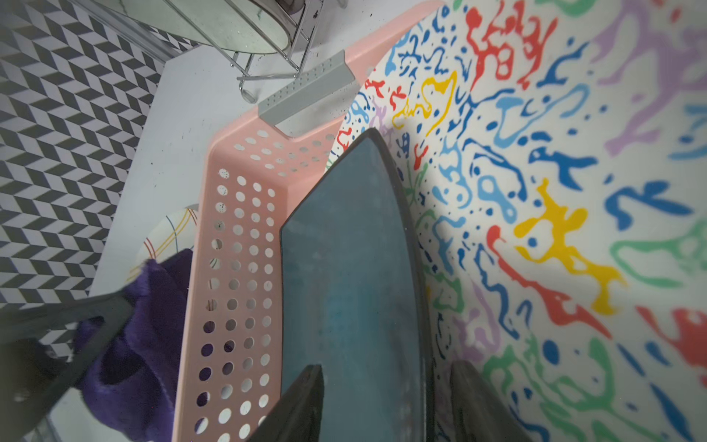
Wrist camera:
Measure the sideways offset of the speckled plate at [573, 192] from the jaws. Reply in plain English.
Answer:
The TCP must translate sideways to align with the speckled plate at [573, 192], by 57 mm right.
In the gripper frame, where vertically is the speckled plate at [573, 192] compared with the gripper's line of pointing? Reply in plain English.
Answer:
Relative to where the jaws point in the wrist view, the speckled plate at [573, 192] is 66 mm up.
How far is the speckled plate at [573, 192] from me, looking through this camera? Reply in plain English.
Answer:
From the lens, the speckled plate at [573, 192] is about 69 mm away.
